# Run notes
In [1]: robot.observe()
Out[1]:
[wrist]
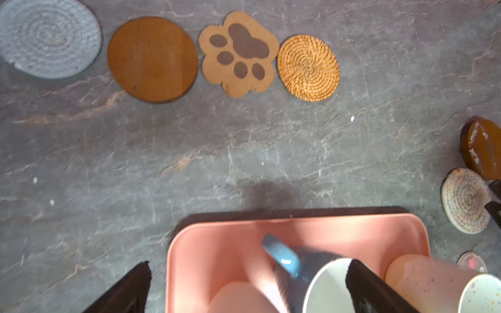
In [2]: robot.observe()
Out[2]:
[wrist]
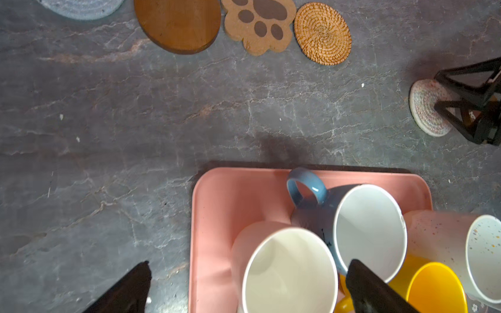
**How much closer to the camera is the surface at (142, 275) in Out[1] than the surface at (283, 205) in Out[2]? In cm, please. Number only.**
18.4

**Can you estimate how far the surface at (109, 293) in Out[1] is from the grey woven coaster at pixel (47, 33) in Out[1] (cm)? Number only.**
31.2

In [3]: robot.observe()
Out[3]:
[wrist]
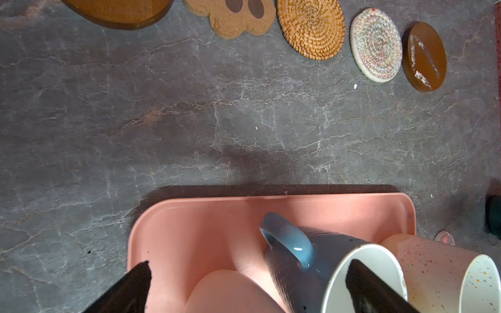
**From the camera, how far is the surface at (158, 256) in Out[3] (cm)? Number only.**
18.1

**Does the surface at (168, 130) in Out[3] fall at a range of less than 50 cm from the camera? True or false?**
true

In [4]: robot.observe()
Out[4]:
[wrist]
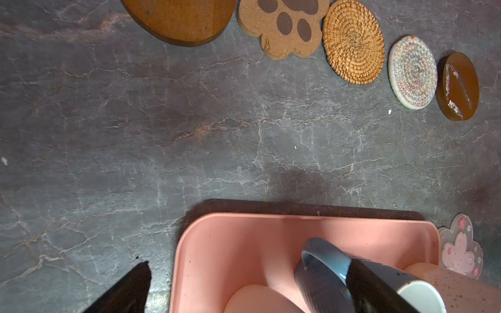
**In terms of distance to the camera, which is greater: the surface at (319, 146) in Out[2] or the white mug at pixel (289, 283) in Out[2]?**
surface at (319, 146) in Out[2]

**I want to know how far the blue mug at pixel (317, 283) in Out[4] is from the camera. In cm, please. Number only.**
18.3

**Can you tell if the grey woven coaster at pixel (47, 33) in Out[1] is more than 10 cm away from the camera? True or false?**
true

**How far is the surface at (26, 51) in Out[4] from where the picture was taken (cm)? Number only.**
15.1

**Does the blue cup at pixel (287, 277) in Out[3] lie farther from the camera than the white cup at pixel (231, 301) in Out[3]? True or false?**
true

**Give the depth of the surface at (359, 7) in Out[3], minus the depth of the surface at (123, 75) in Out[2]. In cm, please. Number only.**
5.9

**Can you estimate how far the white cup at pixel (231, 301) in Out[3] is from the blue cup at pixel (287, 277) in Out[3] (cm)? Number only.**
4.9

